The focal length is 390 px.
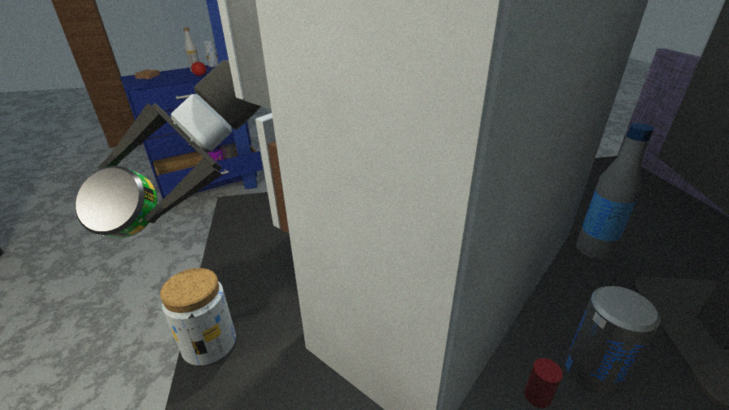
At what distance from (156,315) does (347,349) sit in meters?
1.422

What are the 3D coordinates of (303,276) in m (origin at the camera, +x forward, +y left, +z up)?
(0.445, 0.069, -0.082)

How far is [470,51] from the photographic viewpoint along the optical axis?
211 mm

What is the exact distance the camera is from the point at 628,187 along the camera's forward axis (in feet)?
1.970

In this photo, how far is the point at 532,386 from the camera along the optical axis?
449 mm

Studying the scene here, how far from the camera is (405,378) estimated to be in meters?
0.397

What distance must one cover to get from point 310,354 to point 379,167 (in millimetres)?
334

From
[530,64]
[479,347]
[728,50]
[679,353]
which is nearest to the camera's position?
[530,64]

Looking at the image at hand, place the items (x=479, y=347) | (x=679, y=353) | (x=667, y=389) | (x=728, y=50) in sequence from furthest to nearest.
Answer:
1. (x=728, y=50)
2. (x=679, y=353)
3. (x=667, y=389)
4. (x=479, y=347)

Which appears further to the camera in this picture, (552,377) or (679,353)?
(679,353)

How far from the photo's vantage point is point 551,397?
1.459ft

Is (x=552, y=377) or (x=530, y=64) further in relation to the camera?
(x=552, y=377)

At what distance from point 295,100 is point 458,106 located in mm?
149

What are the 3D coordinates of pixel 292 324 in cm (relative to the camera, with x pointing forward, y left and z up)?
(56.4, 10.5, -17.3)

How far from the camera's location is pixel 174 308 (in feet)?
1.478

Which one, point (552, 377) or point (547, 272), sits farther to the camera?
point (547, 272)

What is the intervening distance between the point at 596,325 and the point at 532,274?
0.127m

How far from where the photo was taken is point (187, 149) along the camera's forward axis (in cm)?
224.1

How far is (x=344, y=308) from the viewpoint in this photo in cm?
41.7

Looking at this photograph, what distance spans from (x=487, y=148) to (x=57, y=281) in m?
2.138

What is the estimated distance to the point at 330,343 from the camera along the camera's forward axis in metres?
0.474

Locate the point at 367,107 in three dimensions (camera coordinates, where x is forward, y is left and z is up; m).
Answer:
(0.276, -0.002, 0.069)

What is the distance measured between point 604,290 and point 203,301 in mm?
465
